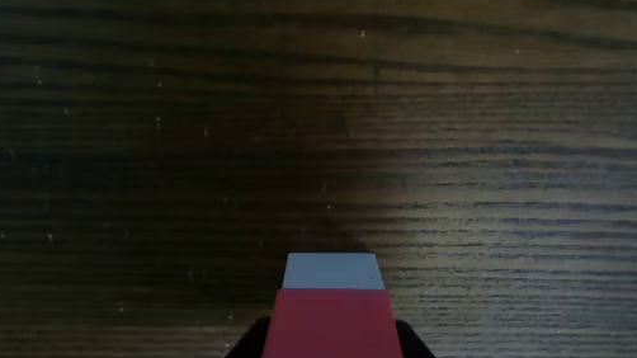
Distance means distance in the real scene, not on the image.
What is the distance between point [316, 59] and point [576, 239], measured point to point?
I get 94 millimetres.
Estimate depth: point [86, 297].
That's 125 millimetres.
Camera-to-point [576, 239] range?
It's about 121 millimetres away.
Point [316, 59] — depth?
Point [316, 59] sits about 111 millimetres away.
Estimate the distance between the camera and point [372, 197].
I'd estimate 119 millimetres.
